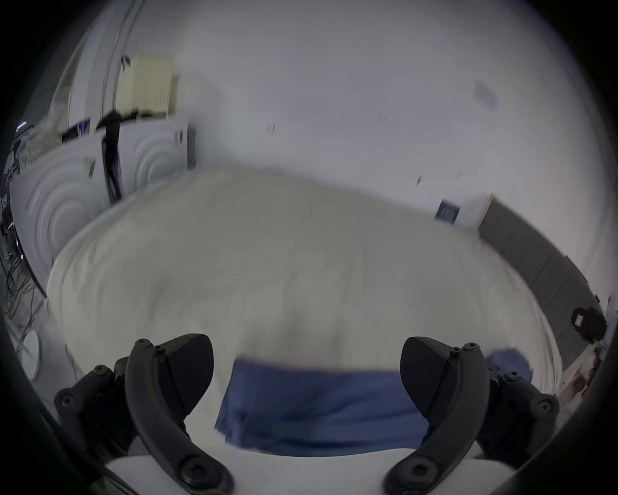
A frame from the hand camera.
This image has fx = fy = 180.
Prompt: Which one is closer to the lens, point (x=375, y=358) or point (x=248, y=210), in this image?
Response: Point (x=375, y=358).

Prompt: Quick one: point (x=198, y=159) nearer the lens than point (x=404, y=151)? Answer yes or no.
Response: No.

Prompt: how far away is point (x=440, y=111) from the camera in this shot
Response: 695mm.

Prompt: What's the camera depth reading for point (x=152, y=263)?
Response: 314mm.

Prompt: How far is point (x=192, y=126) from me, looking through this camera?
Response: 993mm.

Prompt: Please give distance of point (x=375, y=358) from point (x=440, y=111).
Response: 1284mm.

